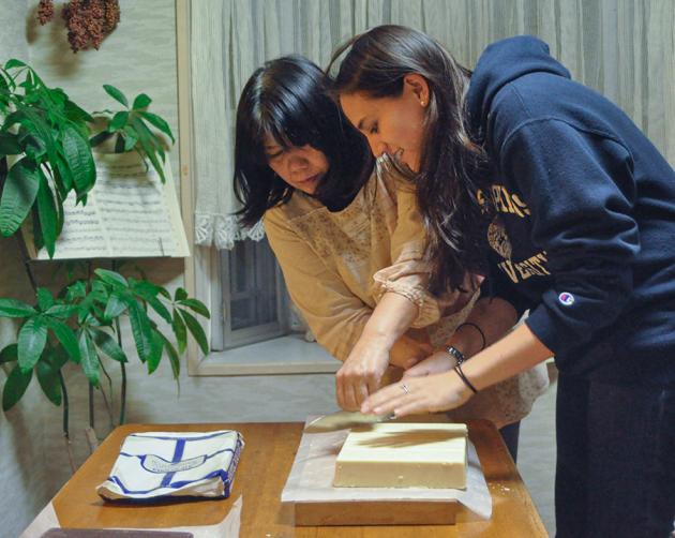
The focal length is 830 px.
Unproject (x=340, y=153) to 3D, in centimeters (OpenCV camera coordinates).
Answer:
(1, -22, 156)

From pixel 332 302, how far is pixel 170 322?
3.12 feet

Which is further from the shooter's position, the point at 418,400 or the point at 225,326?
the point at 225,326

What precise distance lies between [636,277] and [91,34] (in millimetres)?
2040

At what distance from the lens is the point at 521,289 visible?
1438mm

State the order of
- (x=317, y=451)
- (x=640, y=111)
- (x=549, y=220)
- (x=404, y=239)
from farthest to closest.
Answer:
(x=640, y=111)
(x=404, y=239)
(x=317, y=451)
(x=549, y=220)

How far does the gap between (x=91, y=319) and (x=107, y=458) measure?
108 centimetres

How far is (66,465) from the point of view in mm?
2801

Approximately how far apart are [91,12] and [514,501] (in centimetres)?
211

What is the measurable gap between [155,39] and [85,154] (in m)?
0.62

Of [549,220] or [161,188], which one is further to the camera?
[161,188]

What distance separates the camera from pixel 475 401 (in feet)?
5.38

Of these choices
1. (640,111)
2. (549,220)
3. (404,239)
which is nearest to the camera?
(549,220)

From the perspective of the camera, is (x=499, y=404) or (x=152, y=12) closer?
(x=499, y=404)

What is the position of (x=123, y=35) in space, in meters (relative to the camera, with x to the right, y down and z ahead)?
(-0.69, -0.75, 2.67)

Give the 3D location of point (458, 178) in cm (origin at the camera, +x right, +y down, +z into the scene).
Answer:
(19, -14, 130)

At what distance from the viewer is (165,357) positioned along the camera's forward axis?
9.05 feet

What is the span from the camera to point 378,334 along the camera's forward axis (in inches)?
56.7

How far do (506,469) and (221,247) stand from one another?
163cm

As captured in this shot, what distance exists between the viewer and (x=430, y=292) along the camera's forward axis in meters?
1.50

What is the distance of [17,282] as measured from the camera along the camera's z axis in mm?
2635

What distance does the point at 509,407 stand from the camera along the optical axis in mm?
1634

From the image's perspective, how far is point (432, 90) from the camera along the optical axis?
1.27 meters
